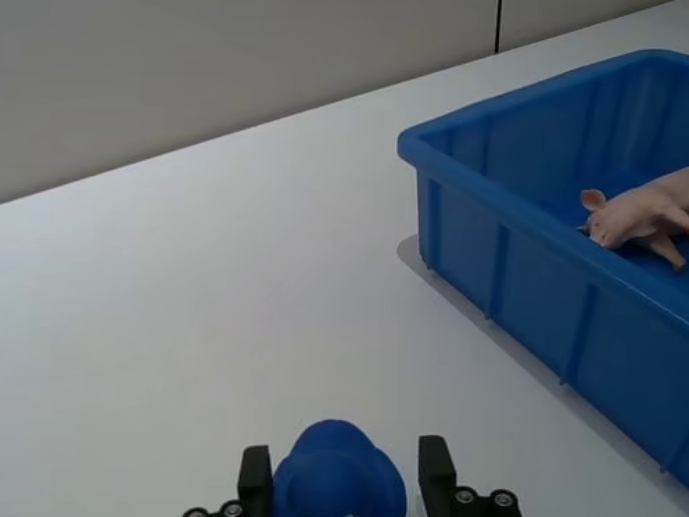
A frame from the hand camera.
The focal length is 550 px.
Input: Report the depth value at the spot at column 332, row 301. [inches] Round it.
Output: 11 in.
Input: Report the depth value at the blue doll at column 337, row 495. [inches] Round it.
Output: 6 in.
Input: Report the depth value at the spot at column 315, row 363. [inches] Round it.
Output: 10 in.
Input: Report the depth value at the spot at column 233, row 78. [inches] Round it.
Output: 17 in.
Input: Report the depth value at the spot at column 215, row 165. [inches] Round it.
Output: 16 in.
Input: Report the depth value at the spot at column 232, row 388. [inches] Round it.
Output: 9 in.
